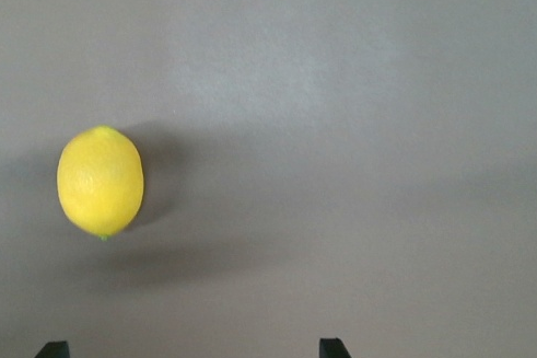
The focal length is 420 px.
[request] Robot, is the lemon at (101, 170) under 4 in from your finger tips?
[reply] no
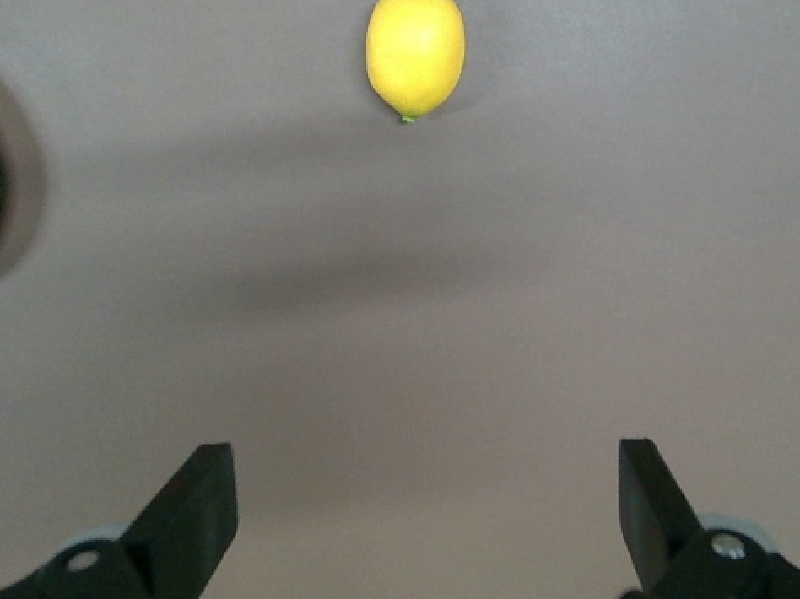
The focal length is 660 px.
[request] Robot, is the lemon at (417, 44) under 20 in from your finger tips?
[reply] yes
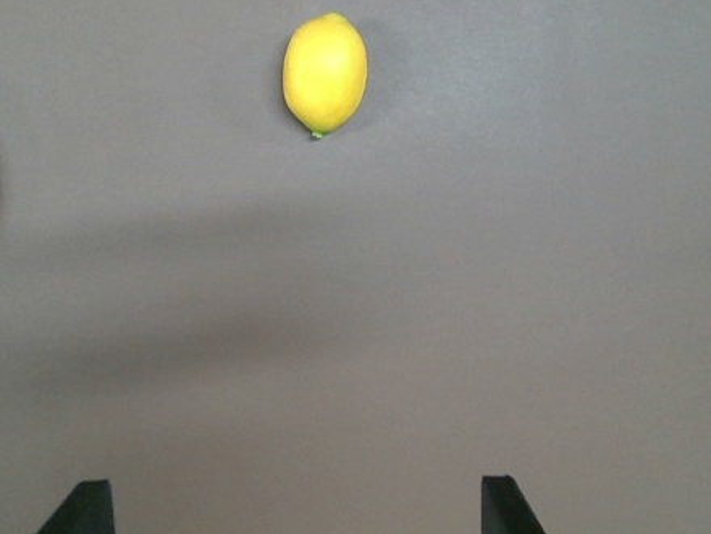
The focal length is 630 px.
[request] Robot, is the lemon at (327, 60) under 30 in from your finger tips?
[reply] yes
